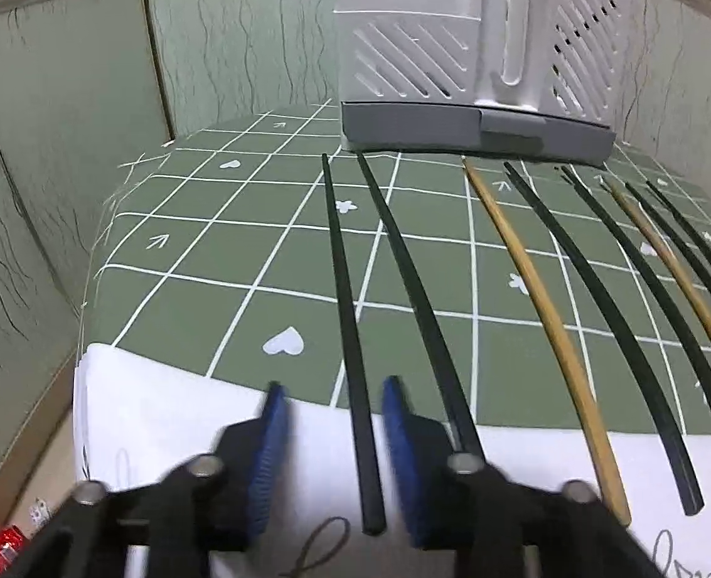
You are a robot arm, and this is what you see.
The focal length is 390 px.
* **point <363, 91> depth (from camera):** 10.1 inches.
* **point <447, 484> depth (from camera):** 2.9 inches.
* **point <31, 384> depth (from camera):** 19.2 inches.
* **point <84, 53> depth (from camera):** 19.1 inches.
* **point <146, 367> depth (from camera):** 5.3 inches.
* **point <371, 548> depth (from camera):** 3.5 inches.
